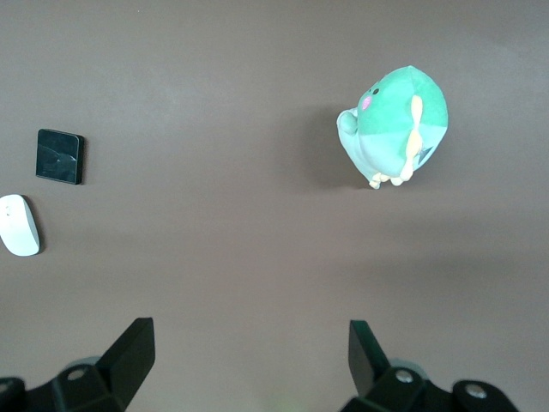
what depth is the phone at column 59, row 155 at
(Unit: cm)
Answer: Approximately 56.1 centimetres
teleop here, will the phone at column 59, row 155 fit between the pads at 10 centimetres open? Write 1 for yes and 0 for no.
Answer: 1
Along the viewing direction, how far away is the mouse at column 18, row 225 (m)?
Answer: Approximately 0.577 metres
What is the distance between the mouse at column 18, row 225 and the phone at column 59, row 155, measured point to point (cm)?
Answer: Approximately 14.6 centimetres
